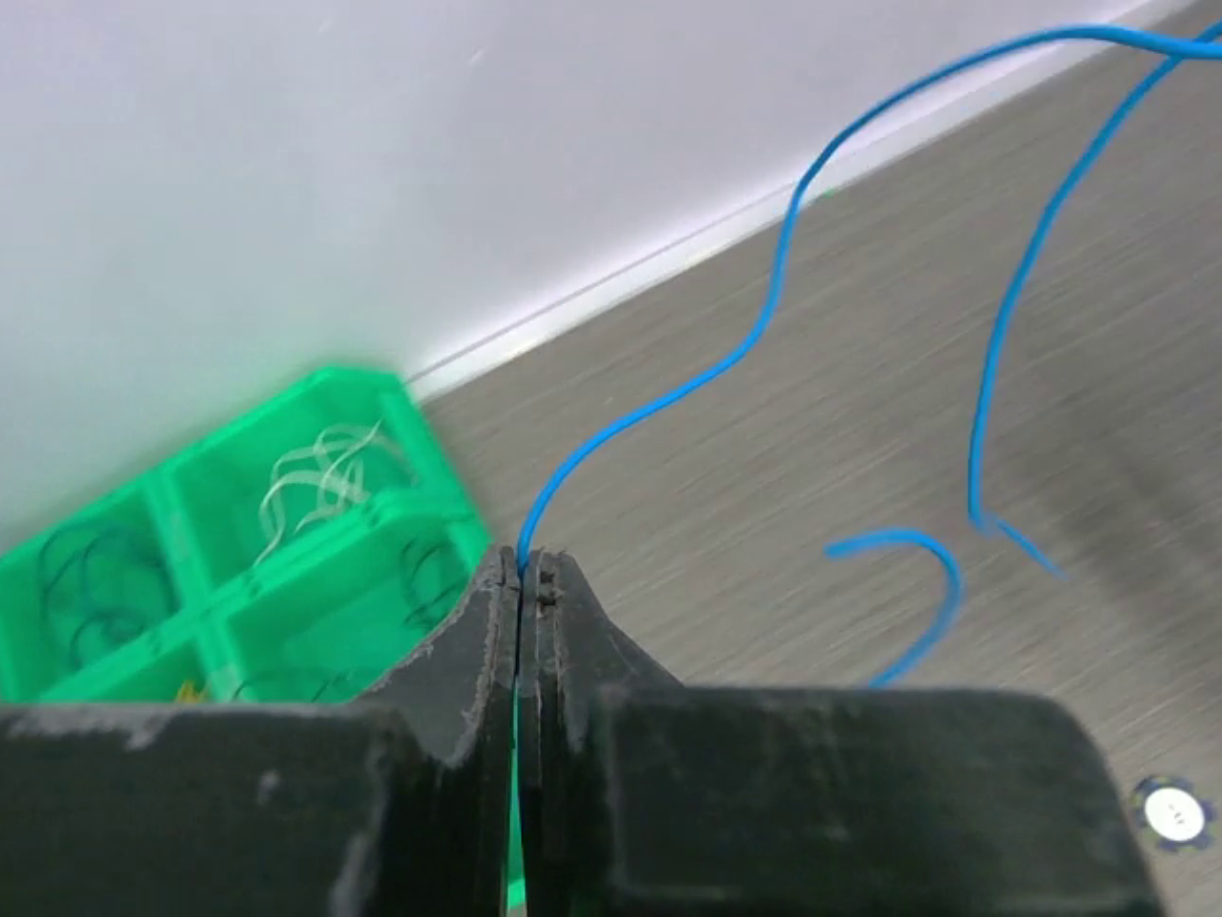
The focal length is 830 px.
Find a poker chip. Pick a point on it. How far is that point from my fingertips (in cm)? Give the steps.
Where the fingertips would meet: pixel (530, 562), depth ≈ 14.9 cm
Poker chip: pixel (1175, 816), depth ≈ 45.7 cm
Forward = object depth - fingertip depth = 45.7 - 14.9 = 30.8 cm
Right of the fingertips ≈ 35.4 cm
Down from the fingertips ≈ 18.1 cm
Straight-line distance = sqrt(forward^2 + right^2 + down^2) = sqrt(30.8^2 + 35.4^2 + 18.1^2) = 50.3 cm
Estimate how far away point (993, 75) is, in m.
0.67
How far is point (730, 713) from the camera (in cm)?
3.4
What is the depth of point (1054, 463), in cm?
54.7
